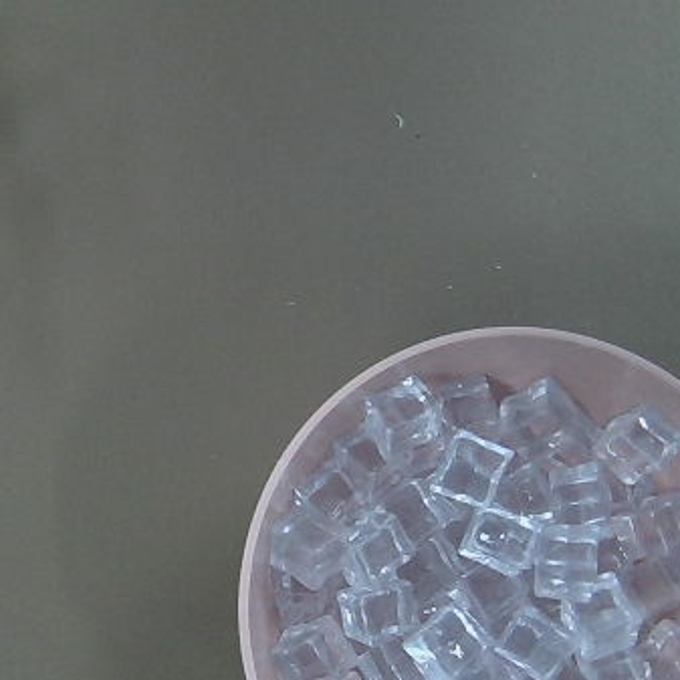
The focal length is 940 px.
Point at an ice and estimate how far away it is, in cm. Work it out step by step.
Position in the image: (642, 440)
Edges: (613, 469), (666, 416)
Size in pixels = √((666 − 613)² + (469 − 416)²) = 75 px
Real size ≈ 2.7 cm
Depth = focal length × real size / size in pixels = 940 × 2.7 / 75 = 33.8 cm
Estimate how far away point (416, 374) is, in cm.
34.3
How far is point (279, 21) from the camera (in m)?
0.45
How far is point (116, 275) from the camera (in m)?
0.43
